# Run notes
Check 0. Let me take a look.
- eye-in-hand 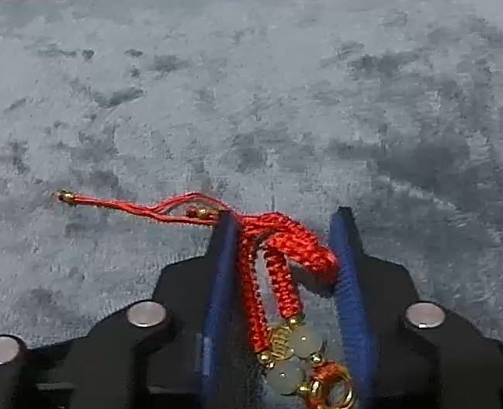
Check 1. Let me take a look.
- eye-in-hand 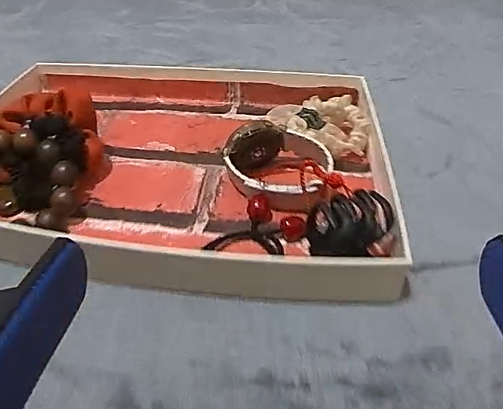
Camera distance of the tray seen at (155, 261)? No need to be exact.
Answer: about 10 inches
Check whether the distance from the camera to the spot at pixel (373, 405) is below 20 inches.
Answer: yes
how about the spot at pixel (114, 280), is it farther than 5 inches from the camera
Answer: yes
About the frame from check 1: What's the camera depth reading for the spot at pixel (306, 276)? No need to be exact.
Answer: about 10 inches
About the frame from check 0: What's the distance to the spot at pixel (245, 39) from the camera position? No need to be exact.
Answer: about 7 inches
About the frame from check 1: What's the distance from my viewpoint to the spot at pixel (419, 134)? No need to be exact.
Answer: about 16 inches
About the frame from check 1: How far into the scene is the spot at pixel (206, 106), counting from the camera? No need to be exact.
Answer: about 18 inches
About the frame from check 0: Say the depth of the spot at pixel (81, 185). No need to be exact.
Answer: about 6 inches
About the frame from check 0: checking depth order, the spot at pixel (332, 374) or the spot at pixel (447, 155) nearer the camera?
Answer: the spot at pixel (332, 374)
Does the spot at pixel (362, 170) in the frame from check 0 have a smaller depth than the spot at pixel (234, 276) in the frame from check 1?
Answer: yes
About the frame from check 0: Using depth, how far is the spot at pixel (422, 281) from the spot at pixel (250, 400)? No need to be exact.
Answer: about 2 inches
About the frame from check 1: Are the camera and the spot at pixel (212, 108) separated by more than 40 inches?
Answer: no
